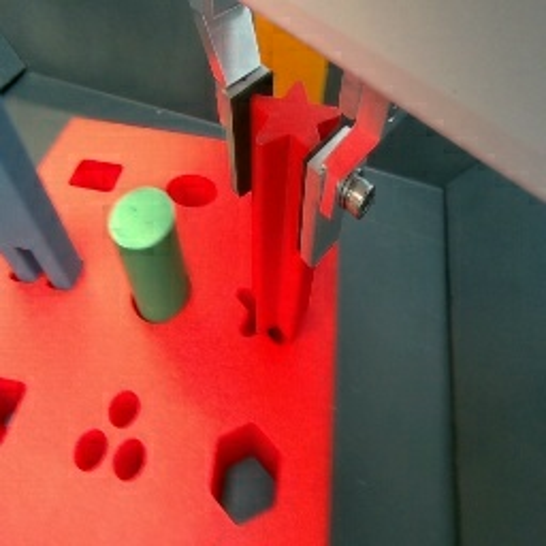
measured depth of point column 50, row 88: 0.39 meters.
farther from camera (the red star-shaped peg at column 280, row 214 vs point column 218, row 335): Point column 218, row 335.
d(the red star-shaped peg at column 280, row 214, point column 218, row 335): 0.08 meters.
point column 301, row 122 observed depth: 0.12 meters.
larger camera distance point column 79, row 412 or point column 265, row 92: Point column 79, row 412.
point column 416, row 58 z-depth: 0.06 meters.
